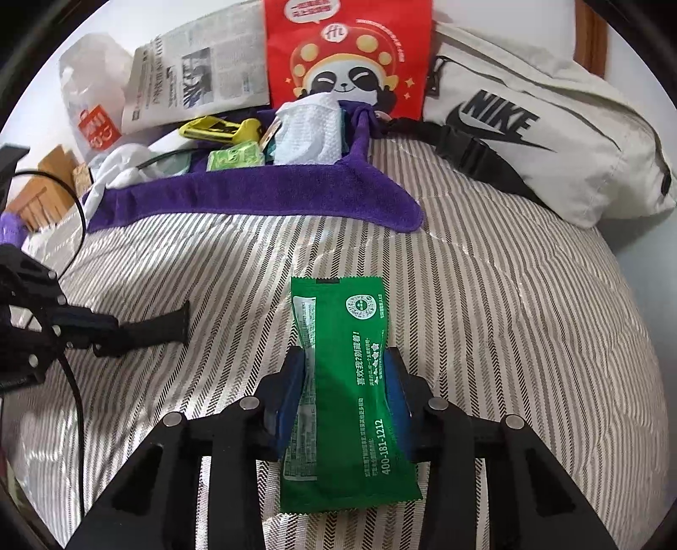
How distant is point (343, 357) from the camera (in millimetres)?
120

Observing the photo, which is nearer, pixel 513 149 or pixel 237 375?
pixel 237 375

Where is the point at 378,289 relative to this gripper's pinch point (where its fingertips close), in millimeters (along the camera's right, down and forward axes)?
(18, -35, 17)

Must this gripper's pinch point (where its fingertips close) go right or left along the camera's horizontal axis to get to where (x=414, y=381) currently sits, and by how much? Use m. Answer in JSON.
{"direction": "right", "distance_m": 0.026}

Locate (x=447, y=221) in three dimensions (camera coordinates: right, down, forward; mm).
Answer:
(84, -54, 194)

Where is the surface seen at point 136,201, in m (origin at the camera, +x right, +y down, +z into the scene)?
(-0.216, -0.089, 0.197)

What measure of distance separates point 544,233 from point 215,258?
0.954ft

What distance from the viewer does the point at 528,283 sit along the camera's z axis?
156 mm

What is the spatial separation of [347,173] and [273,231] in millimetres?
69

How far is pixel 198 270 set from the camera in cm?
16.6

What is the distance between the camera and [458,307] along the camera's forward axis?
0.472ft

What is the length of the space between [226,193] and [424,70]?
0.992ft

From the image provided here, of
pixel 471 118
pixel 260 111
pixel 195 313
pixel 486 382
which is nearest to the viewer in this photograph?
pixel 486 382

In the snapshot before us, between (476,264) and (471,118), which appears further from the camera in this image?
(471,118)

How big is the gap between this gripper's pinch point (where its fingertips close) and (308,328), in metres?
0.024

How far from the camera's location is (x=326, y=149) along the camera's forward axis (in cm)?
20.0

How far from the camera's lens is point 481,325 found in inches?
5.34

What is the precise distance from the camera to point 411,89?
274mm

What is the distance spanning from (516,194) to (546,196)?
0.038 metres

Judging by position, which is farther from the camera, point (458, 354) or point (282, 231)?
point (282, 231)

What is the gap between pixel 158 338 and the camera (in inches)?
5.16

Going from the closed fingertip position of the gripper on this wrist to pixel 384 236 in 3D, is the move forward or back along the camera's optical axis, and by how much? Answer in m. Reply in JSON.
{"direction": "forward", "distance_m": 0.053}

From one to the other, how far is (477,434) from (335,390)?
2.57 inches

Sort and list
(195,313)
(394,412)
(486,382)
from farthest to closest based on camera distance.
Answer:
1. (195,313)
2. (486,382)
3. (394,412)

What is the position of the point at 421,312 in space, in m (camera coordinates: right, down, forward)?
(0.044, 0.014, 0.142)

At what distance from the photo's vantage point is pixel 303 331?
0.131 m

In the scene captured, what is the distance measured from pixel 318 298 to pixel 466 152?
0.238 m
